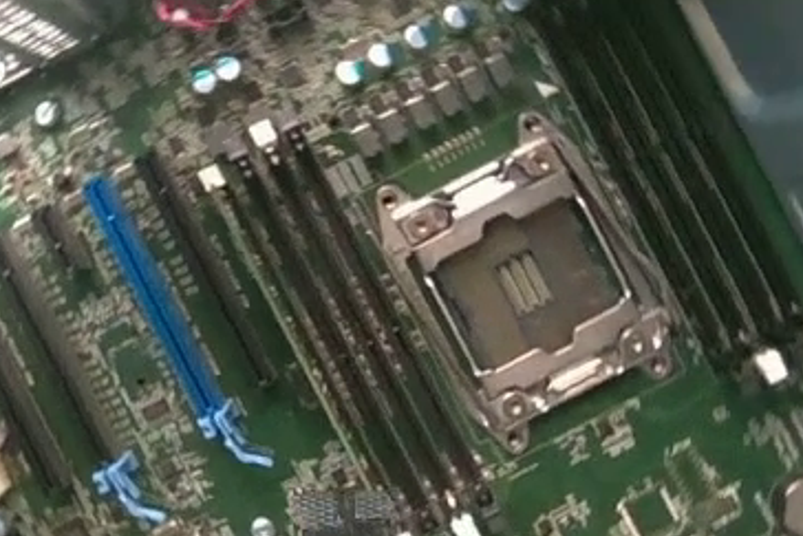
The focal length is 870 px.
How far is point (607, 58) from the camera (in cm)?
30.0
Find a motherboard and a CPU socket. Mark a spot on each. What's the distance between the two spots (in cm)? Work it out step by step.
Motherboard: pixel (422, 241), depth ≈ 29.8 cm
CPU socket: pixel (526, 268), depth ≈ 30.1 cm
Difference across the image ≈ 3.8 cm
Depth difference = 30.1 − 29.8 = 0.3 cm
Distance = √(difference across the image² + depth difference²) = √(3.8² + 0.3²) = 3.8 cm
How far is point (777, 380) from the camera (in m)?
0.28
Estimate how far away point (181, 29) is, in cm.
30.7
